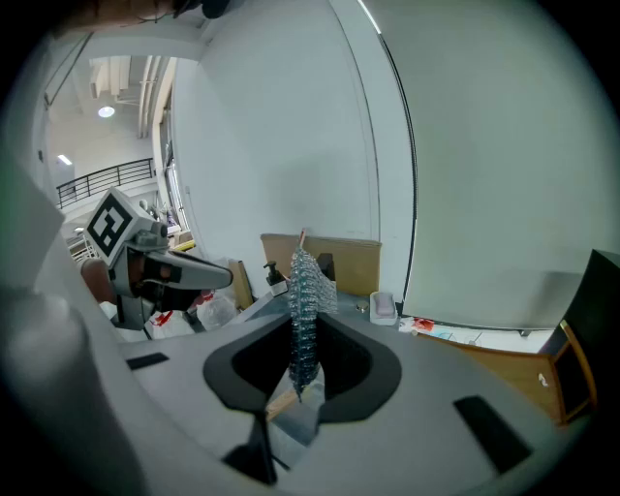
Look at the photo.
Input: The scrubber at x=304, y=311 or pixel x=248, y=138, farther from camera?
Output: pixel x=248, y=138
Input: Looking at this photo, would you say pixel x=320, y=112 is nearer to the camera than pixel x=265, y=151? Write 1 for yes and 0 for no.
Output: 1
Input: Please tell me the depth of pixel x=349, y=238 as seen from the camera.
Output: 498 mm
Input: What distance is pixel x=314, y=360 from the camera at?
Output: 87 mm
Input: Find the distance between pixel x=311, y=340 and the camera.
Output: 90 mm
